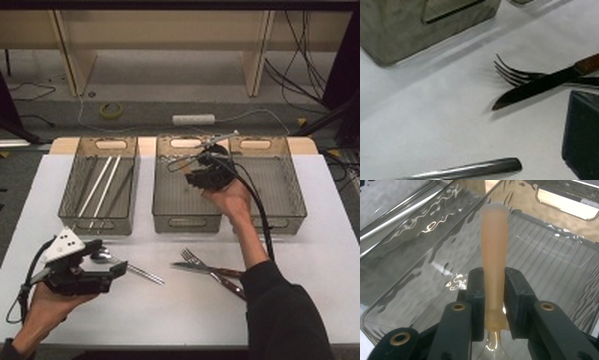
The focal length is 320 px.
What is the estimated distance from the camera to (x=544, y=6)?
0.382 m

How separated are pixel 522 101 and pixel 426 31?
9.6 cm

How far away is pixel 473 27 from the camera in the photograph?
12.65 inches

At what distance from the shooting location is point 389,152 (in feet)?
0.665

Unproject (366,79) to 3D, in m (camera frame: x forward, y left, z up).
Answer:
(0.239, 0.087, 0.008)

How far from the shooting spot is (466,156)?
8.58 inches

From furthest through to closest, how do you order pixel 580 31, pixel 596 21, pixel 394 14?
pixel 596 21 → pixel 580 31 → pixel 394 14

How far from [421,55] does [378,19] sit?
60 millimetres

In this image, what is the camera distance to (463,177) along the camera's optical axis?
204 mm

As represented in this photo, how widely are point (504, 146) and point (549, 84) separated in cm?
7.6

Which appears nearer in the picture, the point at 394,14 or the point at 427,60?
the point at 394,14

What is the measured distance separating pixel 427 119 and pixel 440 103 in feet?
0.065

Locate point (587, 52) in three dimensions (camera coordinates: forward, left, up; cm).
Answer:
(34.2, -10.5, 3.7)

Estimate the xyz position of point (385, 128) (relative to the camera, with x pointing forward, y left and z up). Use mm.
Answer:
(214, 64, -27)

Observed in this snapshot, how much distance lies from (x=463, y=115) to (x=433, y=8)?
0.127m

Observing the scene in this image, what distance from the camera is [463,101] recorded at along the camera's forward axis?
0.824 ft

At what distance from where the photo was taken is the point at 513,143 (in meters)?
0.237

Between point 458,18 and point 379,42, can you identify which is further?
point 458,18

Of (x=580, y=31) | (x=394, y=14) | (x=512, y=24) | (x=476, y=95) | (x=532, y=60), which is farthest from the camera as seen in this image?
(x=580, y=31)

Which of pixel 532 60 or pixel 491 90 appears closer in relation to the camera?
pixel 491 90

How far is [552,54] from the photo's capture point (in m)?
0.324

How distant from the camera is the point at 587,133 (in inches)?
3.60

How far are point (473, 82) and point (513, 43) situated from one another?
73 mm
